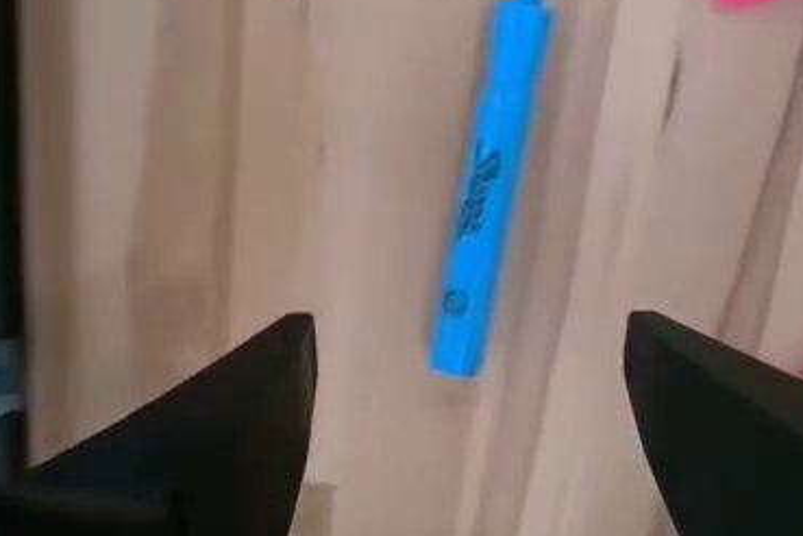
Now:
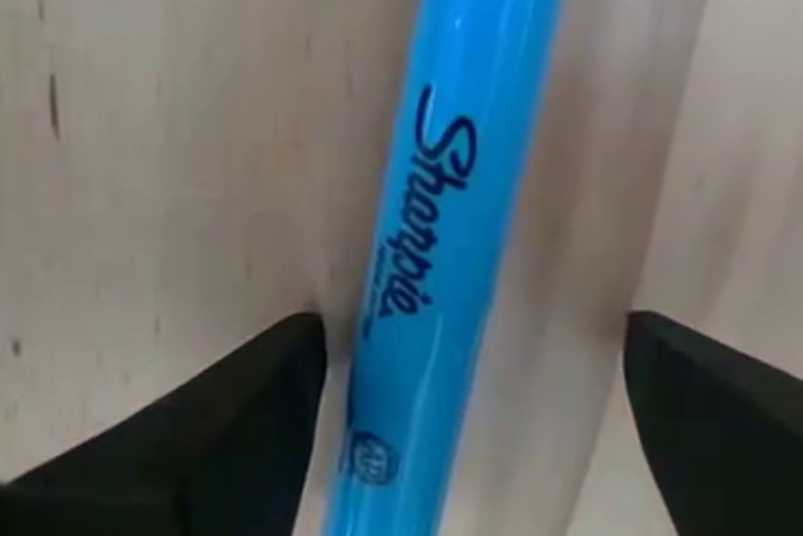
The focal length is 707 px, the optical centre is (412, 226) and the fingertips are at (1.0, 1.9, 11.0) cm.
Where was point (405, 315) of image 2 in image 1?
[471, 234]
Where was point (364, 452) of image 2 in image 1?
[451, 299]
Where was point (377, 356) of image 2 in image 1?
[458, 254]
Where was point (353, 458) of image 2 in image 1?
[445, 302]
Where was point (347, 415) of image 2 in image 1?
[442, 279]
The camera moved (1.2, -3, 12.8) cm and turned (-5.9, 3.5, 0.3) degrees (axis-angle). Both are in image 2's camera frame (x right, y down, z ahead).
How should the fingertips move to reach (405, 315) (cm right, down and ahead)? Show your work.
In image 1: (471, 234)
Lens distortion: small
With the camera's turn undone = (471, 234) rotated by (5.9, -3.5, -0.3) degrees = (428, 161)
Parallax in y = 161 - 315 = -154 px
Pixels from centre = 161 - 226 = -65 px
Depth = (focal length · move down - pixels from centre · move ahead) / parallax = (707 · (-3) - (-65) · 12.8) / (-154) = (-2121 - (-832)) / (-154) = -1289 / (-154) = 8.4 cm
Right of the camera = (x - centre x) · depth / focal length = (405 - 412) · 8.4 / 707 = -0.1 cm
Down from the camera = (y - centre y) · depth / focal length = (315 - 226) · 8.4 / 707 = 1.1 cm
Offset = (right, down, depth) - fingertips = (-0.1, 1.1, 8.4) - (1.0, 1.9, 11.0) = (-1.1, -0.8, -2.6) cm
Between the fingers? maybe
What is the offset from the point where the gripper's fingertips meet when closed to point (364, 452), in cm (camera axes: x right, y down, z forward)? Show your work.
In image 1: (451, 299)
Lens distortion: small
With the camera's turn undone = (451, 299) rotated by (5.9, -3.5, -0.3) degrees = (408, 226)
Parallax in y = 226 - 452 = -226 px
Pixels from centre = 226 - 226 = 0 px
Depth = (focal length · move down - pixels from centre · move ahead) / parallax = (707 · (-3) - 0 · 12.8) / (-226) = (-2121 - 0) / (-226) = -2121 / (-226) = 9.4 cm
Right of the camera = (x - centre x) · depth / focal length = (364 - 412) · 9.4 / 707 = -0.6 cm
Down from the camera = (y - centre y) · depth / focal length = (452 - 226) · 9.4 / 707 = 3.0 cm
Offset = (right, down, depth) - fingertips = (-0.6, 3.0, 9.4) - (1.0, 1.9, 11.0) = (-1.6, 1.1, -1.6) cm
Between the fingers? yes
